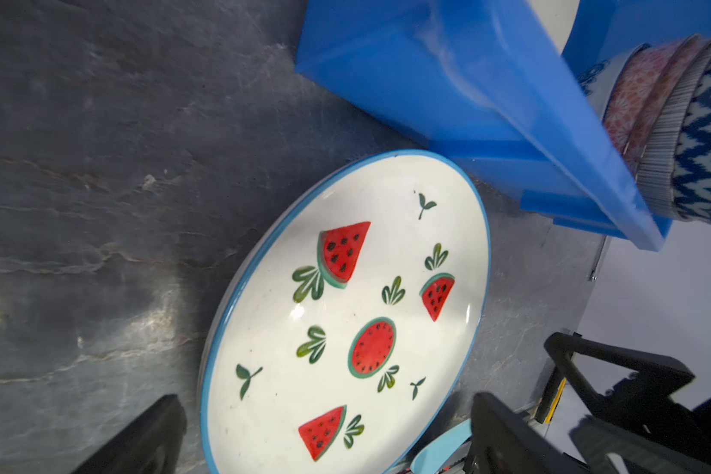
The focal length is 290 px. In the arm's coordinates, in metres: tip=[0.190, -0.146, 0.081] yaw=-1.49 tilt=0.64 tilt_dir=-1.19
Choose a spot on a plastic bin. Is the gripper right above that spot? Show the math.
Plastic bin: pixel (451, 65)
Spot straight below the gripper: (256, 340)
Offset right in the image ≈ 0.027 m
Offset up in the image ≈ 0.094 m
Image right, in the arm's axes = (cos(yaw), sin(yaw)) = (cos(-1.49), sin(-1.49)) = (0.081, -0.997)
Image up, in the arm's axes = (-sin(yaw), cos(yaw)) = (0.997, 0.081)
Move = offset right × image right + offset up × image up = 0.027 × (0.081, -0.997) + 0.094 × (0.997, 0.081) = (0.096, -0.019) m
Goal = tip + move = (0.190, -0.146) + (0.096, -0.019) = (0.286, -0.165) m
Distance to move = √(0.096² + (-0.019)²) = 0.098 m
Lined up (within 0.02 m)? 0.098 ≥ 0.02, so no
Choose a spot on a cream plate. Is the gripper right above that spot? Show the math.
Cream plate: pixel (342, 332)
Spot straight below the gripper: (256, 340)
Offset right in the image ≈ 0.052 m
Offset up in the image ≈ -0.015 m (as if seen from straight overhead; perspective puts the point's pixel above the landing spot)
Image right, in the arm's axes = (cos(yaw), sin(yaw)) = (cos(-1.49), sin(-1.49)) = (0.081, -0.997)
Image up, in the arm's axes = (-sin(yaw), cos(yaw)) = (0.997, 0.081)
Move = offset right × image right + offset up × image up = 0.052 × (0.081, -0.997) + (-0.015) × (0.997, 0.081) = (-0.011, -0.053) m
Goal = tip + move = (0.190, -0.146) + (-0.011, -0.053) = (0.179, -0.199) m
Distance to move = √((-0.011)² + (-0.053)²) = 0.054 m
Lined up (within 0.02 m)? 0.054 ≥ 0.02, so no
